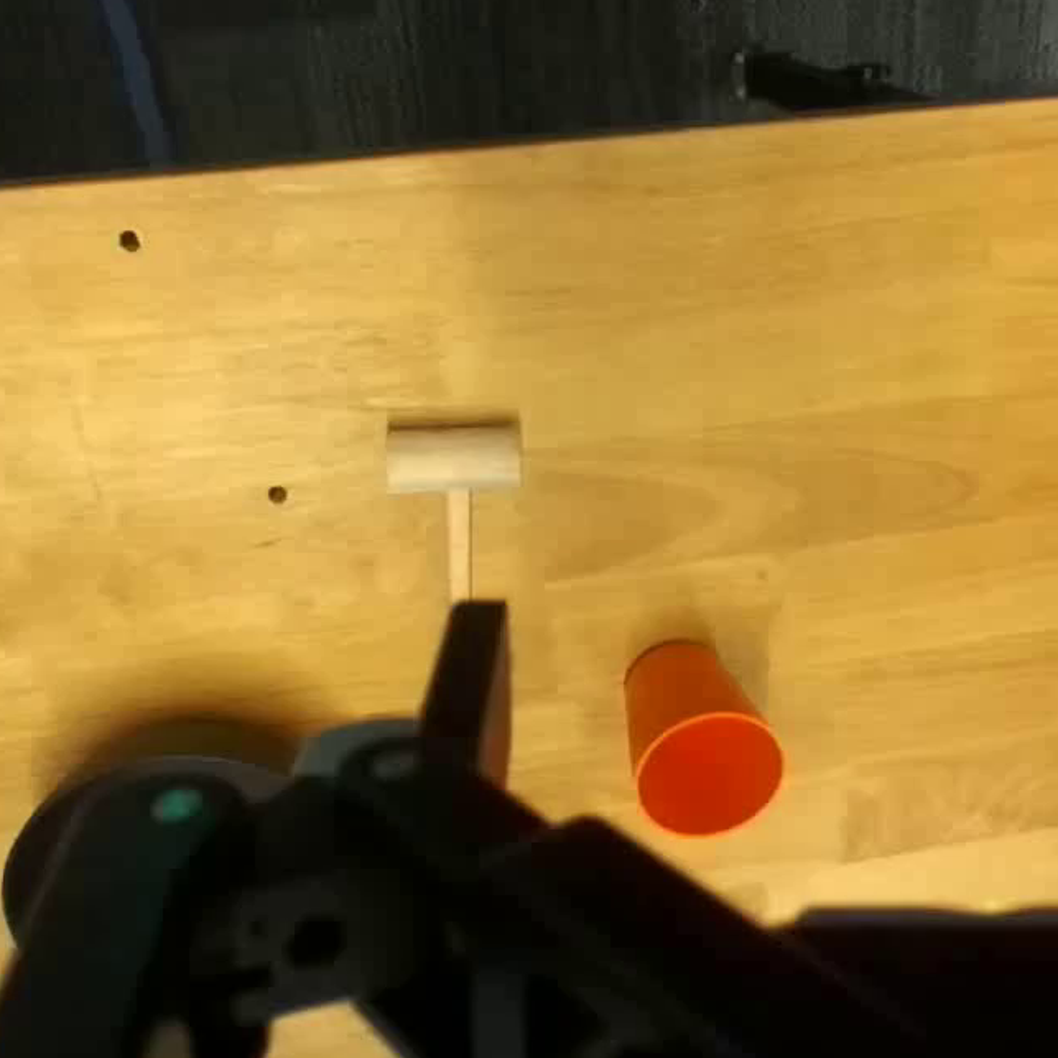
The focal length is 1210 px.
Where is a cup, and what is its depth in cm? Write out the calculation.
Location: (708, 761)
Opposite edges: (687, 639), (720, 834)
Apparent size = sqrt((720 - 687)^2 + (834 - 639)^2) = 198 px
Actual size: about 10.1 cm
Depth = focal length * actual size / apparent size = 1210 * 10.1 / 198 = 61.7 cm
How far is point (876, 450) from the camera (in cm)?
61.7
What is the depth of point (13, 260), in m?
0.510
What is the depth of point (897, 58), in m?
1.352
